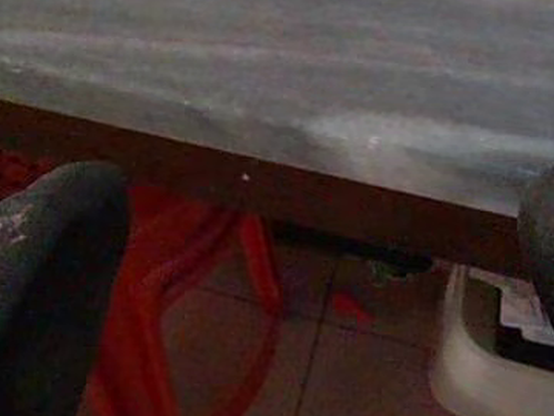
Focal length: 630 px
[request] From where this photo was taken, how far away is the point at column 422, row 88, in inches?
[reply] Approximately 5.7 inches.
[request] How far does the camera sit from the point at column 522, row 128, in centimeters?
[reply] 13.8 centimeters from the camera.
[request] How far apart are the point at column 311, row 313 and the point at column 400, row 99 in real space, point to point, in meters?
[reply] Approximately 0.778 meters.
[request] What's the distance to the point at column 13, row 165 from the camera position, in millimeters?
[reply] Roughly 444 millimeters.
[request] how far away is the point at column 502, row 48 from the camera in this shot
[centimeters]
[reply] Roughly 15.5 centimeters from the viewpoint.
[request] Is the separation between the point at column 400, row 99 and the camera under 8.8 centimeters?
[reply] No
